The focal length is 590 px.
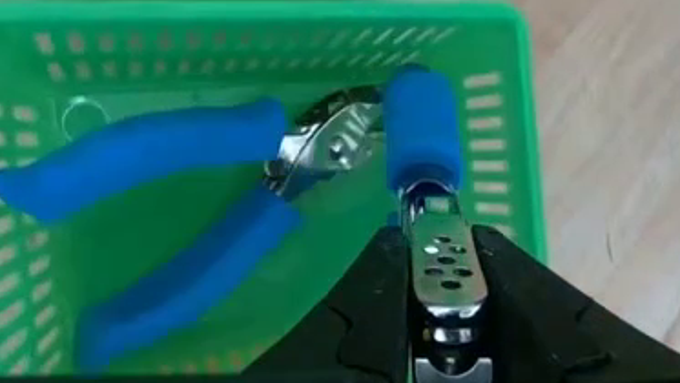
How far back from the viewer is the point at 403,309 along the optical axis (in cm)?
7.5

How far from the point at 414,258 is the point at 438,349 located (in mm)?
16

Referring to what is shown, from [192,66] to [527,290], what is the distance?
13.3cm

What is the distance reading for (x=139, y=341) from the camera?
0.608ft

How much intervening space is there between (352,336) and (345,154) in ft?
0.40

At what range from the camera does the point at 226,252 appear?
19.1 centimetres

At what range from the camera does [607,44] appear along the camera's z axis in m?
0.26

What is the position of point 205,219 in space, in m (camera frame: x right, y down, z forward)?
(-0.045, 0.009, 0.201)

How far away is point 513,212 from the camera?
177 mm

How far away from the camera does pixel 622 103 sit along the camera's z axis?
0.26 meters

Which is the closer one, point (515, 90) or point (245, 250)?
point (515, 90)

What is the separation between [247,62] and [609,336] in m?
0.14

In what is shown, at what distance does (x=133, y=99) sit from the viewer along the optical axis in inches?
7.60

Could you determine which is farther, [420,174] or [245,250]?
[245,250]

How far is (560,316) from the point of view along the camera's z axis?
7.0 centimetres

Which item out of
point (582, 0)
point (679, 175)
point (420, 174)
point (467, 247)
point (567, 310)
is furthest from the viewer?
point (679, 175)

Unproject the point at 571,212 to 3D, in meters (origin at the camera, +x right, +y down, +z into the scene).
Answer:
(0.102, 0.009, 0.255)

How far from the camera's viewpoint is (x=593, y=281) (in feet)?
0.86

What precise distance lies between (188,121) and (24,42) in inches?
1.67

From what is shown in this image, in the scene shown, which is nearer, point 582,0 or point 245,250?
point 245,250

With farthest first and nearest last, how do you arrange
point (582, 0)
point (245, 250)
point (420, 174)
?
point (582, 0), point (245, 250), point (420, 174)

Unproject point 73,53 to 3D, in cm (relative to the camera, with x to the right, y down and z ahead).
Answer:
(-6.9, -3.6, 15.6)

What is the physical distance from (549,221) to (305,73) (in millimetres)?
127
